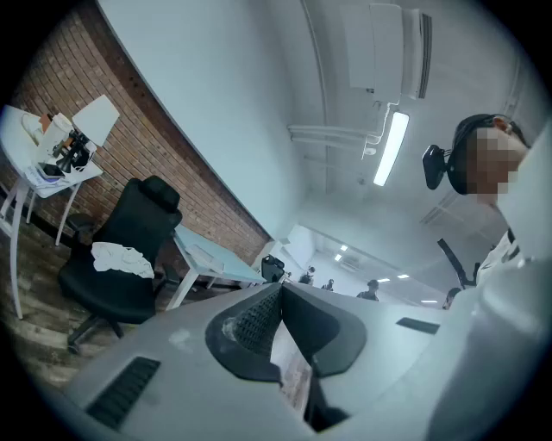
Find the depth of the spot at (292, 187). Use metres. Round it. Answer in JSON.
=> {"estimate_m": 2.71}
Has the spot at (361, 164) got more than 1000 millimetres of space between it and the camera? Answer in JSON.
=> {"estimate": true}
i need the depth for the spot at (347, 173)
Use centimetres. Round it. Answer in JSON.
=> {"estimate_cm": 251}
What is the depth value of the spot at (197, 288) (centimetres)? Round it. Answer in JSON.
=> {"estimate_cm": 168}
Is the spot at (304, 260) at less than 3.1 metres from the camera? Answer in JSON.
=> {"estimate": false}
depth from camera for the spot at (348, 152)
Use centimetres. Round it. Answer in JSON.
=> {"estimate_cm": 205}
